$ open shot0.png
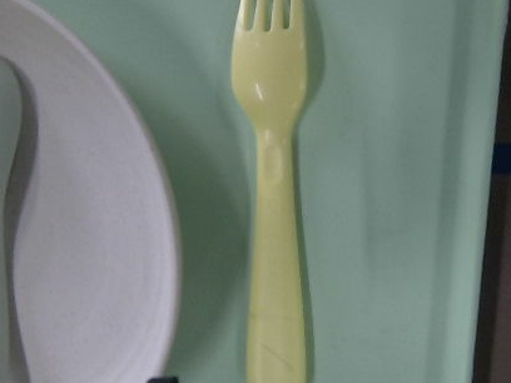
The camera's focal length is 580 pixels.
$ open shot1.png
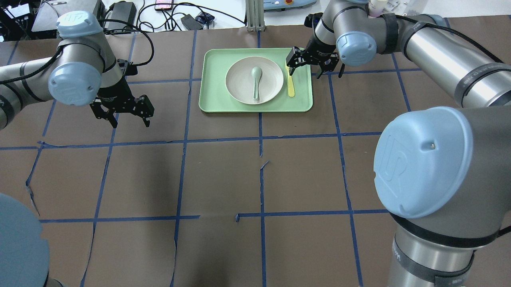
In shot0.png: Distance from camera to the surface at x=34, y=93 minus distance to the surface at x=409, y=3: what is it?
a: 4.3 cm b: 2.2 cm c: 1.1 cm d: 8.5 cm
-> a
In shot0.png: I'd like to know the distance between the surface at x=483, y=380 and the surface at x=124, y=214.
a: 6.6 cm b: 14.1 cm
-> b
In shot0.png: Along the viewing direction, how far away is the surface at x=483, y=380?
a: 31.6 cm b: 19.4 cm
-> b
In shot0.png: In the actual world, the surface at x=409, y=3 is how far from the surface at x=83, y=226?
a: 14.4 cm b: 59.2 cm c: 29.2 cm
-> a
